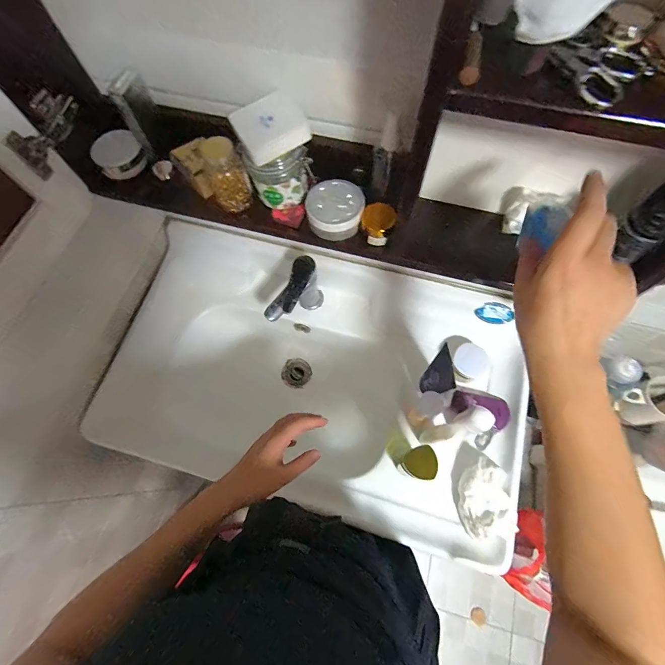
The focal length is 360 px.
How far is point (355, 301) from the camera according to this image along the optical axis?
781 millimetres

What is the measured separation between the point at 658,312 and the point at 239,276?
0.791 metres

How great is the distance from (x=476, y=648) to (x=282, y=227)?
141.5cm

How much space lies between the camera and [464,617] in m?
1.211

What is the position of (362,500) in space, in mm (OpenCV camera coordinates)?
(52, 290, 624)

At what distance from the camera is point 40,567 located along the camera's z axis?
666 millimetres

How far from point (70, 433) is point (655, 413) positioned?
1080mm

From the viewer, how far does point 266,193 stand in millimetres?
474

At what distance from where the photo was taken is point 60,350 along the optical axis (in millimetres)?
589

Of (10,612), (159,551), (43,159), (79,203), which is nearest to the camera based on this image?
(159,551)

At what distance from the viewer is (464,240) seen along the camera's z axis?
521mm

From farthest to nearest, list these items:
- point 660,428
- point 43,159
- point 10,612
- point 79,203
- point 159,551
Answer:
point 660,428
point 10,612
point 79,203
point 43,159
point 159,551

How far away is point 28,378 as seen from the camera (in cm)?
53.9

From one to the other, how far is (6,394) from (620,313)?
2.400ft

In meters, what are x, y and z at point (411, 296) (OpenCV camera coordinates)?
(0.163, -0.074, 0.744)

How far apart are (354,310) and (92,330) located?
0.503 metres

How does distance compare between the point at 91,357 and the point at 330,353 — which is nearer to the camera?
the point at 91,357

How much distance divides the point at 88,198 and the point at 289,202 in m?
0.290

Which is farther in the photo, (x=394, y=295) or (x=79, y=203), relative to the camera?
(x=394, y=295)

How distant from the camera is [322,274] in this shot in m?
0.778

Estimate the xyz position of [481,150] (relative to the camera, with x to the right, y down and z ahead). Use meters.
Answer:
(0.176, -0.215, 0.426)

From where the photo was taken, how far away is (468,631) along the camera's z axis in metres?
1.183

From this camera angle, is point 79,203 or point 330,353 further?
point 330,353
